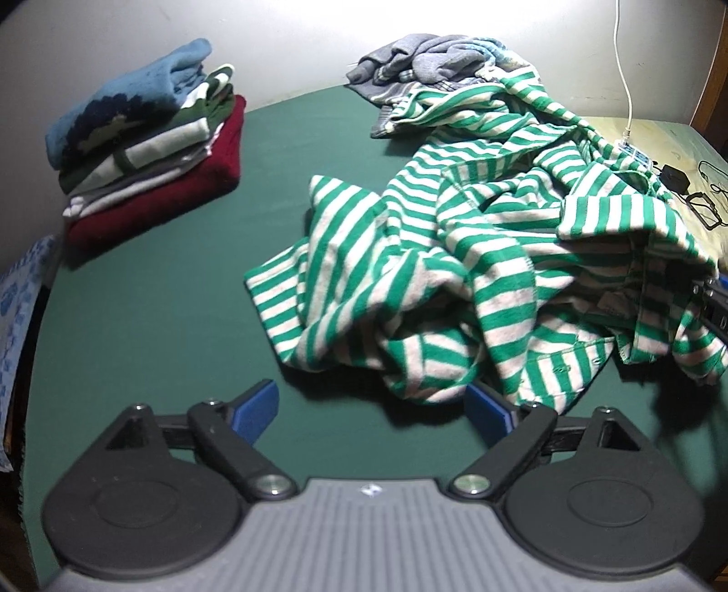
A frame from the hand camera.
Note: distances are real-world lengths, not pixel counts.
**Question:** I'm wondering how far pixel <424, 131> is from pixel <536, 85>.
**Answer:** The Euclidean distance from pixel <536, 85> to pixel <424, 131> measures 0.172 metres.

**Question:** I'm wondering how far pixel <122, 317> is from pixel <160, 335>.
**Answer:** The Euclidean distance from pixel <160, 335> to pixel <122, 317> measures 0.072 metres.

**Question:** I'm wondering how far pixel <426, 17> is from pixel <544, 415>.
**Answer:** The Euclidean distance from pixel <544, 415> to pixel <426, 17> measures 0.596 metres.

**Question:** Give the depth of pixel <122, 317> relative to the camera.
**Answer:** The range from the camera to pixel <122, 317> is 0.286 metres.

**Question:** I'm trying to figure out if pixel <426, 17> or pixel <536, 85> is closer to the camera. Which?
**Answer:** Out of pixel <426, 17> and pixel <536, 85>, closest to the camera is pixel <536, 85>.

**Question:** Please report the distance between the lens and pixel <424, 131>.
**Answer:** In camera coordinates, pixel <424, 131> has a depth of 0.379 metres.

